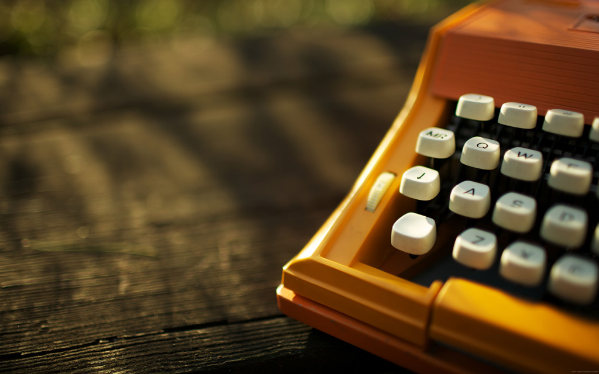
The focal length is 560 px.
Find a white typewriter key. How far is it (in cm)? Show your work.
Location: (414, 234)
Opposite edges: (391, 235), (436, 232)
Apparent size = sqrt((436 - 391)^2 + (235 - 232)^2) = 45 px
Physical size ≈ 1.4 cm
Distance from the camera = focal length * physical size / apparent size = 560 * 1.4 / 45 = 17.4 cm
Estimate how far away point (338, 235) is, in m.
0.188
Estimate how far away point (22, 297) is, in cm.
20.6
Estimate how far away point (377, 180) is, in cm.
20.2
